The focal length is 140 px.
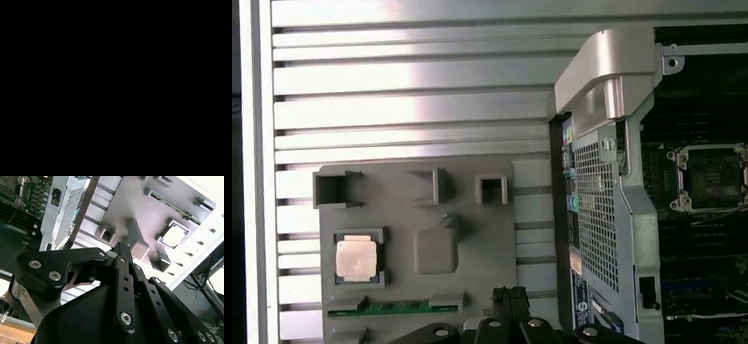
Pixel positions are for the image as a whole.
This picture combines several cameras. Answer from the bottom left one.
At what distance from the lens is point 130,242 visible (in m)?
0.250

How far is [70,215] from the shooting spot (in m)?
0.256

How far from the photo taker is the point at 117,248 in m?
0.150

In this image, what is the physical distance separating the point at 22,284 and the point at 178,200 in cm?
34.1

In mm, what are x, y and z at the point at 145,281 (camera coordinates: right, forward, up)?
(24, 101, -16)

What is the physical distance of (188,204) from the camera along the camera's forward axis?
31.2cm

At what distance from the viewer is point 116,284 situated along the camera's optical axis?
0.083 meters

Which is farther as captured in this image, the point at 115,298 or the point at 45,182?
the point at 45,182

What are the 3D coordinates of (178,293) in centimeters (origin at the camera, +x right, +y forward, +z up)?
(77.3, 157.7, -39.8)

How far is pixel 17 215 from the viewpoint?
325 millimetres

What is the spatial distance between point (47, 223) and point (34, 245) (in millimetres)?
173

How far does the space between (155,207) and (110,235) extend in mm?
122

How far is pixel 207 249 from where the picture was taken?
1.245ft

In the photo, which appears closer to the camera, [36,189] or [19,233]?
[36,189]

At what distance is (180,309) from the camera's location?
9.3 cm

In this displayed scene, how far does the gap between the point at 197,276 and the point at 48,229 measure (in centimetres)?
156.7

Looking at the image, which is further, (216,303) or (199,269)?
(199,269)
